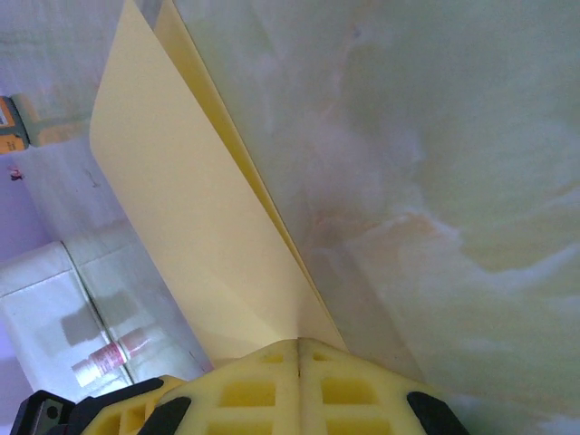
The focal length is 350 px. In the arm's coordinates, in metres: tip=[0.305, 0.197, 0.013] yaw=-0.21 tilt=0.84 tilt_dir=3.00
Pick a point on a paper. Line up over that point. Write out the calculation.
Paper: pixel (242, 292)
Going straight down, the gripper lands at: (306, 350)
Error right in the image ≈ -0.026 m
Error up in the image ≈ 0.007 m
Image right, in the arm's axes = (cos(yaw), sin(yaw)) = (cos(-0.21), sin(-0.21)) = (0.978, -0.208)
Image up, in the arm's axes = (-sin(yaw), cos(yaw)) = (0.208, 0.978)
Move = error right × image right + error up × image up = -0.026 × (0.978, -0.208) + 0.007 × (0.208, 0.978) = (-0.024, 0.012) m
New position = tip + move = (0.305, 0.197) + (-0.024, 0.012) = (0.281, 0.209) m
Distance to move = √((-0.024)² + 0.012²) = 0.027 m
Lined up before the move (within 0.02 m)? 0.027 ≥ 0.02, so no
